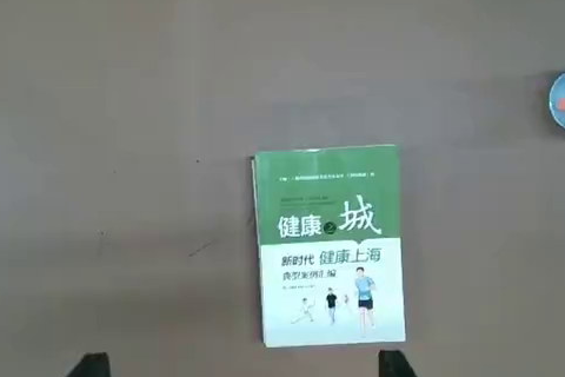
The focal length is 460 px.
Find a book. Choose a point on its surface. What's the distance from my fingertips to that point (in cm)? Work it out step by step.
Where the fingertips would meet: pixel (248, 353), depth ~ 15.6 cm
Book: pixel (327, 203), depth ~ 55.5 cm
Forward = object depth - fingertip depth = 55.5 - 15.6 = 39.9 cm
Right of the fingertips ~ 7.5 cm
Down from the fingertips ~ -4.4 cm
Distance = sqrt(forward**2 + right**2 + down**2) = sqrt(39.9**2 + 7.5**2 + (-4.4)**2) = 40.8 cm
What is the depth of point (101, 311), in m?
0.594
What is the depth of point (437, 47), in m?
0.594
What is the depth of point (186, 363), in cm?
59.8
